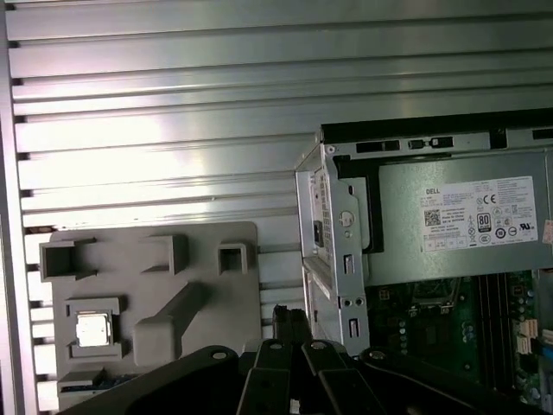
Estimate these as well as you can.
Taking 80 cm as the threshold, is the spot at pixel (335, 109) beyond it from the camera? no
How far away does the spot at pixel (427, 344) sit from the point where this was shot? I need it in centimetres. ~36.1 cm
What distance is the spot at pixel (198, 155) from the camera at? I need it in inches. ~14.5 in
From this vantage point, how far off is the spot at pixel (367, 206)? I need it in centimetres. ~20.4 cm
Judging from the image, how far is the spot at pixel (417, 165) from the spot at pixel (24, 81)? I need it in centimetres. ~40.4 cm
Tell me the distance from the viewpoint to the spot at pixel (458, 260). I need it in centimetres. ~22.0 cm
